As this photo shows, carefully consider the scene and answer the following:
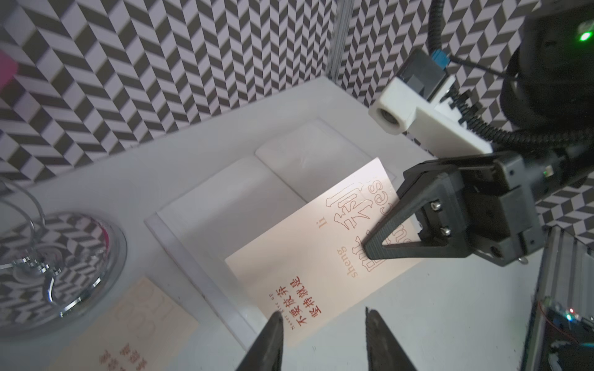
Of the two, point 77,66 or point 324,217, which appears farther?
point 77,66

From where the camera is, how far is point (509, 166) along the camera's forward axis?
0.131 metres

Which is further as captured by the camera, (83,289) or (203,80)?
(203,80)

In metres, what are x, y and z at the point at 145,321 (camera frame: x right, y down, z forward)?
(-0.200, 0.158, 0.260)

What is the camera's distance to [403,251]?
0.533 ft

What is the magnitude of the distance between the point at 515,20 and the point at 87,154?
33.17 inches

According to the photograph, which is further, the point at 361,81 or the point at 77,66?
the point at 361,81

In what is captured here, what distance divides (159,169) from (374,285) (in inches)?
15.72

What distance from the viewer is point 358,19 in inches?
23.88

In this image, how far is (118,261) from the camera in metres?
0.290

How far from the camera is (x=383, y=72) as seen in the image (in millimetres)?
620

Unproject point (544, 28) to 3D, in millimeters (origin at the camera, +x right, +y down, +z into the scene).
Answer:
(157, -98, 135)

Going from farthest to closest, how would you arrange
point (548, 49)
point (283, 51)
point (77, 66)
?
point (283, 51) → point (77, 66) → point (548, 49)

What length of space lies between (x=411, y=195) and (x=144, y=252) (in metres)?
0.354

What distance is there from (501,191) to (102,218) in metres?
0.468

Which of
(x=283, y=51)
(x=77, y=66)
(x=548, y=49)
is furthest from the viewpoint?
(x=283, y=51)

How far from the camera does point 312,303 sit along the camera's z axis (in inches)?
6.64

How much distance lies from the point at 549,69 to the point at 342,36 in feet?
2.088

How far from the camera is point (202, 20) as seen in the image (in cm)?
40.2

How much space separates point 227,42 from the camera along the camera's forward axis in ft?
1.506

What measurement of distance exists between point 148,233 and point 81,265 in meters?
0.075

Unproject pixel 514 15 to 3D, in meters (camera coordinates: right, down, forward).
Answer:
(0.396, -0.305, 0.390)

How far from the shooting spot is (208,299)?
0.932 ft
